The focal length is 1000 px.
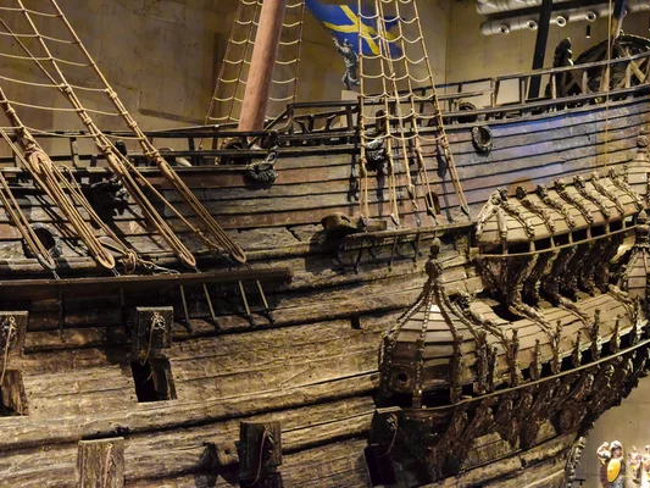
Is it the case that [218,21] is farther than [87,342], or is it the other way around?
[218,21]

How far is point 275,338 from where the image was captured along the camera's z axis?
5.28m

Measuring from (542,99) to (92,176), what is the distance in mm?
4051

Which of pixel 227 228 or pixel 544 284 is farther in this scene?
pixel 544 284

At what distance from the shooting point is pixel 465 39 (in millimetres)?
12919

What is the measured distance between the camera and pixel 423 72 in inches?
492

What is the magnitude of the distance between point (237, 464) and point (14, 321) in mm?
1247

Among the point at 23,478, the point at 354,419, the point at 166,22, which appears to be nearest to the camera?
the point at 23,478

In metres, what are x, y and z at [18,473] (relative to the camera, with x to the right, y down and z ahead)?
(-1.27, 0.95, 4.16)

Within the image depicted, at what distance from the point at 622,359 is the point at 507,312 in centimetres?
101

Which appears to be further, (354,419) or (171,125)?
(171,125)

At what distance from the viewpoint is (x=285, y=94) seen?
10923mm

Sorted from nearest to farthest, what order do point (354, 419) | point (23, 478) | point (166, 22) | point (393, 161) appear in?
1. point (23, 478)
2. point (354, 419)
3. point (393, 161)
4. point (166, 22)

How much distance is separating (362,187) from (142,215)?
1.50 m

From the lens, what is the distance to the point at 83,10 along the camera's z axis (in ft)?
29.9

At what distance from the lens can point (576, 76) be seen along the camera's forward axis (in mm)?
8676

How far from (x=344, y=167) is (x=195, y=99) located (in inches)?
174

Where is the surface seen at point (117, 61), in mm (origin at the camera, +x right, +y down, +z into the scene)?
(-1945, -1710, 9394)

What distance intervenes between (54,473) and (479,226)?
332cm

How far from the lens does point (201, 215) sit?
206 inches

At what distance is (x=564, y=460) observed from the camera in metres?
7.25

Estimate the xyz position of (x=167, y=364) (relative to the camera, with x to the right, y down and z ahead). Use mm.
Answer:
(-768, 586, 4888)

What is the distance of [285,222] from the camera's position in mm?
5637
